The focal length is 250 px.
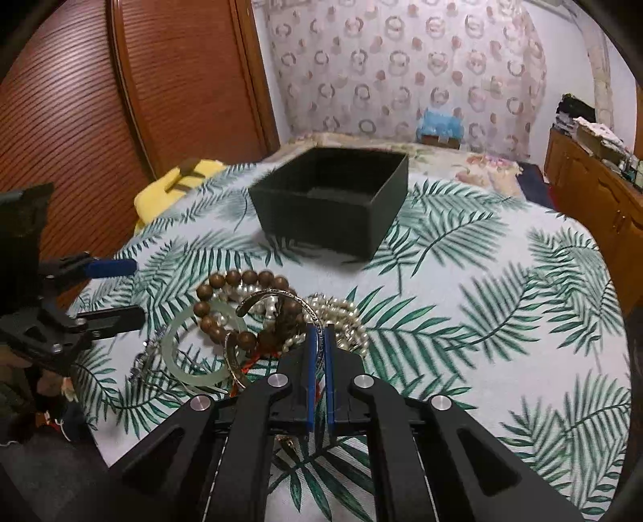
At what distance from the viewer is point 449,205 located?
0.258m

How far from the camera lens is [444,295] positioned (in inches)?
6.88

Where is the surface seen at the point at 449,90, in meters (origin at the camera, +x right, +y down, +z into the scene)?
(0.996, -1.396, 1.333)

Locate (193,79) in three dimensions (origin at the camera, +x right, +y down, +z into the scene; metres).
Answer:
(-0.555, -0.840, 0.734)

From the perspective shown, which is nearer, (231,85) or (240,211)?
(240,211)

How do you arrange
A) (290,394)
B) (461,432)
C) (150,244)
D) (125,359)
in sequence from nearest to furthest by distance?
(461,432)
(290,394)
(125,359)
(150,244)

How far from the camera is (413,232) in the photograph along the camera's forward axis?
232 mm

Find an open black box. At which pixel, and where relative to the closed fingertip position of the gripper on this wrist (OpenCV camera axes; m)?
[334, 200], offset (0.009, -0.091, 0.057)

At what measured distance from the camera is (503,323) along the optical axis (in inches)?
5.74

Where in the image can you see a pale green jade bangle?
(177, 353)

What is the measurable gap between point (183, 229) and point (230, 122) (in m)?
1.021

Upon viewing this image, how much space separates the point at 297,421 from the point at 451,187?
0.321 meters

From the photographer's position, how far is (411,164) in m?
1.018

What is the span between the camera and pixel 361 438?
0.115 metres

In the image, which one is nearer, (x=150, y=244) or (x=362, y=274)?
(x=362, y=274)

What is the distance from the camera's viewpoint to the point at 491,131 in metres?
1.369

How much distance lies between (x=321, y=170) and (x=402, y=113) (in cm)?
188.4

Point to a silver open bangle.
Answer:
(281, 299)

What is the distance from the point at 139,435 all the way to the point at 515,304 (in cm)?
31.4

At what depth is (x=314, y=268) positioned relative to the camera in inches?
8.58
